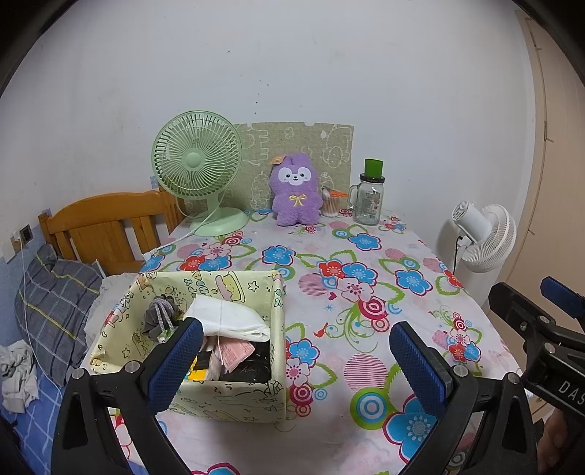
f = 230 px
**Question:** If the mint-green desk fan and the fluffy purple plush animal traded places, would the mint-green desk fan then be on the left or right of the fluffy purple plush animal in the photo?
**Answer:** Right.

**Question:** Moving a pointer leftward across the image, is the mint-green desk fan reached after the fluffy purple plush animal?
**Answer:** Yes.

